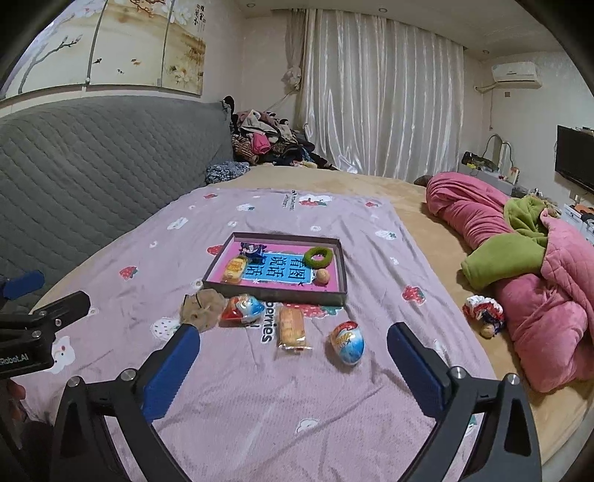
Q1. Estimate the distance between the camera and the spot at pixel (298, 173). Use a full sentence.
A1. The camera sees the spot at pixel (298, 173) at a depth of 151.2 cm.

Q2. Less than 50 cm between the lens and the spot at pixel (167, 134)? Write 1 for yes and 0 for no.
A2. 0

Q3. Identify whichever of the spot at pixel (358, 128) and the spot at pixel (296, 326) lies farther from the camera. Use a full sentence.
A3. Between the spot at pixel (358, 128) and the spot at pixel (296, 326), the one lying at greater depth is the spot at pixel (358, 128).

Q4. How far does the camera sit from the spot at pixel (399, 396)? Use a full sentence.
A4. The depth of the spot at pixel (399, 396) is 26.5 cm.

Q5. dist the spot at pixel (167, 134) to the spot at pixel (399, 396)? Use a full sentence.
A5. The distance of the spot at pixel (167, 134) from the spot at pixel (399, 396) is about 135.6 cm.

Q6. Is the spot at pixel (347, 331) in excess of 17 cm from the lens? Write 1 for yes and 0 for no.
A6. 1

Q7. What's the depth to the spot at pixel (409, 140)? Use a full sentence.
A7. The spot at pixel (409, 140) appears at a camera distance of 232.5 cm.

